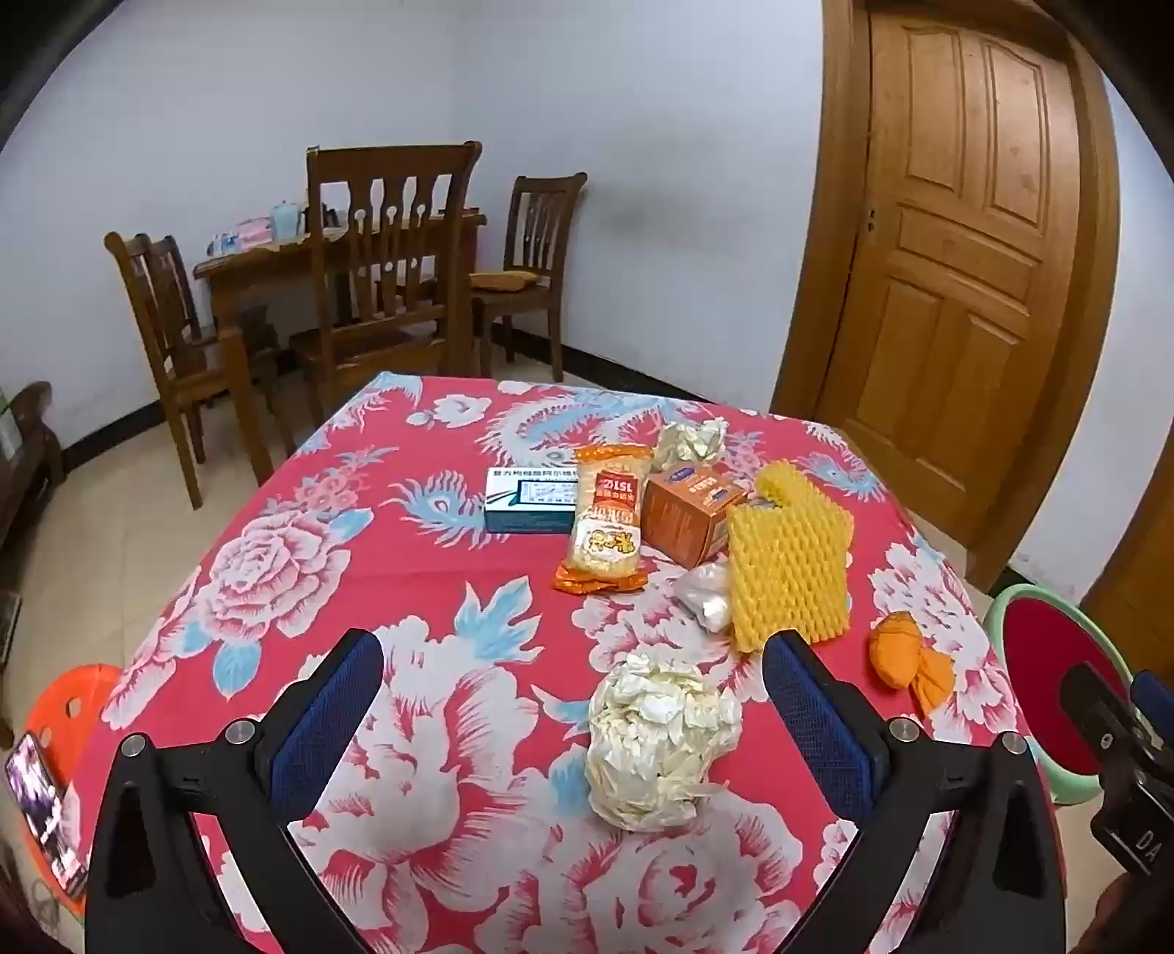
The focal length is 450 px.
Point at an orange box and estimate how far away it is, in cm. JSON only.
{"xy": [690, 514], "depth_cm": 25.7}
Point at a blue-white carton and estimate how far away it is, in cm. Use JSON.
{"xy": [525, 500], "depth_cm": 28.7}
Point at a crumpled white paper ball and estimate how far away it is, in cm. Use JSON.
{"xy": [660, 742], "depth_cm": 14.3}
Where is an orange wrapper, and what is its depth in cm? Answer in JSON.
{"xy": [910, 660], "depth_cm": 18.9}
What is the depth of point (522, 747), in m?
0.175
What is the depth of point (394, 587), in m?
0.242
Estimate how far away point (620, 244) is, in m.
1.562
